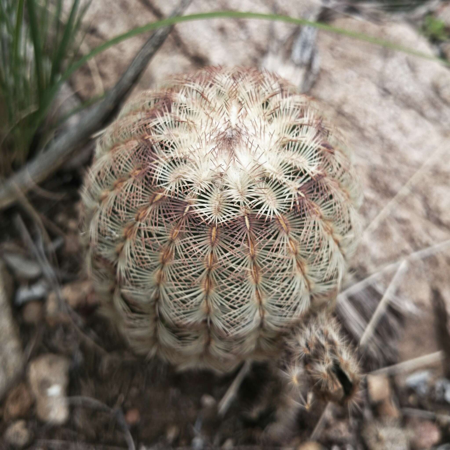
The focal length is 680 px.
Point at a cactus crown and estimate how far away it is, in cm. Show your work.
Position in the image: (217, 216)
Endpoints: (175, 362), (260, 72)
Apparent size = sqrt((260 - 175)^2 + (362 - 72)^2) = 302 px
Actual size ≈ 5.9 cm
Distance = focal length * actual size / apparent size = 680 * 5.9 / 302 = 13.3 cm
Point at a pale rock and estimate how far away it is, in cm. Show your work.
Position in the image: (50, 387)
Endpoints: (46, 354), (54, 423)
Apparent size = sqrt((54 - 46)^2 + (423 - 354)^2) = 69 px
Actual size ≈ 1.7 cm
Distance = focal length * actual size / apparent size = 680 * 1.7 / 69 = 16.8 cm
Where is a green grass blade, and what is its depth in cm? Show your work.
Position in the image: (228, 14)
Endpoints: (70, 64), (448, 61)
Apparent size = sqrt((448 - 70)^2 + (64 - 61)^2) = 378 px
Actual size ≈ 7.5 cm
Distance = focal length * actual size / apparent size = 680 * 7.5 / 378 = 13.5 cm
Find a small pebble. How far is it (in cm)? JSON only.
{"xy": [17, 402], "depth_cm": 16.2}
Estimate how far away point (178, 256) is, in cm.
13.0
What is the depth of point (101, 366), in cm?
16.9
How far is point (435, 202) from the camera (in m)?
0.185
